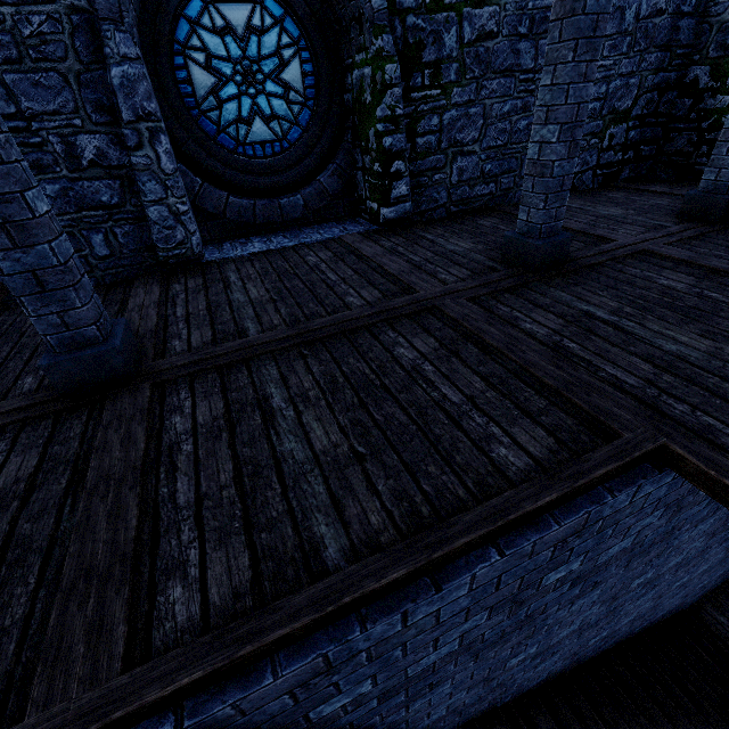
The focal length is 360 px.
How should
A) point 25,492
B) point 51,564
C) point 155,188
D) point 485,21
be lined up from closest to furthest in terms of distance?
point 51,564 → point 25,492 → point 155,188 → point 485,21

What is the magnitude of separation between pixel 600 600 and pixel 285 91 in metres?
7.61

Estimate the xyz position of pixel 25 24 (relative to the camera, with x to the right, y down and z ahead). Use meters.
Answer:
(-3.38, -3.40, 3.64)

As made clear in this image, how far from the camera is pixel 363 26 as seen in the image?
15.6 feet

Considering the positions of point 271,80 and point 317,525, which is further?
point 271,80

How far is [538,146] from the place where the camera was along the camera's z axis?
12.2ft

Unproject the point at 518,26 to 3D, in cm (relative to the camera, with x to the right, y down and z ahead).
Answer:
(232, -507, 547)

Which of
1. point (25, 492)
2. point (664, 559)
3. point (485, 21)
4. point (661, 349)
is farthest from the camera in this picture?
point (485, 21)

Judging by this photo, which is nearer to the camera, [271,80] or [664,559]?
[664,559]

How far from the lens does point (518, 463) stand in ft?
6.84

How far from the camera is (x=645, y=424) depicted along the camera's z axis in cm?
221

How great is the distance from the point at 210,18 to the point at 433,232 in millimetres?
4203

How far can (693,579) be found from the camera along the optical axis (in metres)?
5.30

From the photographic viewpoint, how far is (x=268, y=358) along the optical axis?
3189 millimetres

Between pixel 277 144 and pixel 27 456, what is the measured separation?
558cm

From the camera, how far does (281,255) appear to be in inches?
216

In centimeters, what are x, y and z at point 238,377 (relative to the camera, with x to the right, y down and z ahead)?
(-103, 11, 298)

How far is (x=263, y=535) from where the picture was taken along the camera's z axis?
1837 millimetres

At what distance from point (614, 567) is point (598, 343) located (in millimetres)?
1777

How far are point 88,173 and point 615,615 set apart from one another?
8.04m

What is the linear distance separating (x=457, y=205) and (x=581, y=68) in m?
3.34

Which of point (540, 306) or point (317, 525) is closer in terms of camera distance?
point (317, 525)

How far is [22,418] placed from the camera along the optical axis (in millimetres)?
2715
